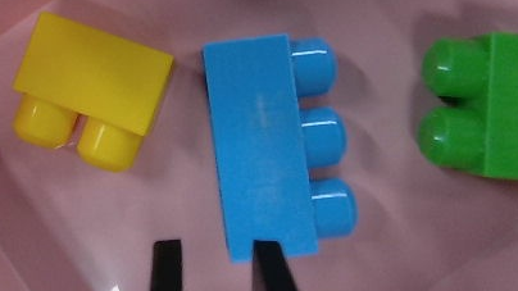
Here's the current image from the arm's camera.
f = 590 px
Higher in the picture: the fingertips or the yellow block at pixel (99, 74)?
The yellow block at pixel (99, 74).

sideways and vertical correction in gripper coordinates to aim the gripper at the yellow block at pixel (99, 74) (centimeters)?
Left: 4.8 centimeters and up: 3.8 centimeters.

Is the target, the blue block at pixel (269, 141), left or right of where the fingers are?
Right.

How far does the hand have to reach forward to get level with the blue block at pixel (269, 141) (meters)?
0.095 meters.

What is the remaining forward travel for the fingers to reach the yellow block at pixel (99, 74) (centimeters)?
10.6 centimeters.

